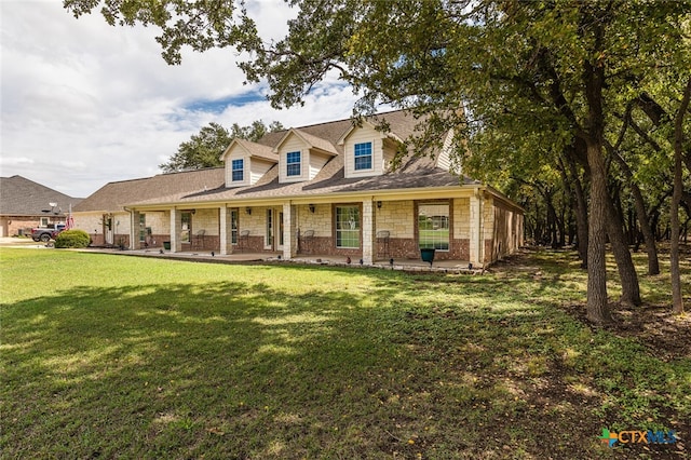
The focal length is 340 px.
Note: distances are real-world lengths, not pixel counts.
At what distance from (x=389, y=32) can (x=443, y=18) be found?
32.5 inches

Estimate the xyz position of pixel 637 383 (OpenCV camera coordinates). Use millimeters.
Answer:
(3215, 1694, 3762)

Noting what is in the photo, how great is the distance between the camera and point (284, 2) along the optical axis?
6586 millimetres

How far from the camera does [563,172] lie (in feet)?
44.4

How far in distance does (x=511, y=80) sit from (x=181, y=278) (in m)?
9.83

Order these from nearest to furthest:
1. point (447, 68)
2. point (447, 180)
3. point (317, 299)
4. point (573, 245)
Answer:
point (447, 68) → point (317, 299) → point (447, 180) → point (573, 245)

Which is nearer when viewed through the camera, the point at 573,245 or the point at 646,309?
the point at 646,309

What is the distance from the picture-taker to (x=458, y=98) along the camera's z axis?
642cm

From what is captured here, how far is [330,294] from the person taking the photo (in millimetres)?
8227

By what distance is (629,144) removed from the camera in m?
14.7

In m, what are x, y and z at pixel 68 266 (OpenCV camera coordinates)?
(-10.19, 1.33, 12.57)

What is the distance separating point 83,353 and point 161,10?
221 inches

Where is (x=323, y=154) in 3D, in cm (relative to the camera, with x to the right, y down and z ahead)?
(-110, -374, 1703)

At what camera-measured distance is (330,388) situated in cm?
363

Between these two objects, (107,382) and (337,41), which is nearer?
(107,382)

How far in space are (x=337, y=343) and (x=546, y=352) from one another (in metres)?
2.88

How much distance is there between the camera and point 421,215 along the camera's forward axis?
14.0 meters

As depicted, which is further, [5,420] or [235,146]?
[235,146]

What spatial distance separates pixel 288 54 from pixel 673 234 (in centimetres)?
834

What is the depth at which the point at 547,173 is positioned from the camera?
1638 cm

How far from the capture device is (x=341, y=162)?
55.1 feet

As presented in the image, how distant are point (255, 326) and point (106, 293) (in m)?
4.84

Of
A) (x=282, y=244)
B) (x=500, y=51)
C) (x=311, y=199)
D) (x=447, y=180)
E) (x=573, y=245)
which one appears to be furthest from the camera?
(x=573, y=245)
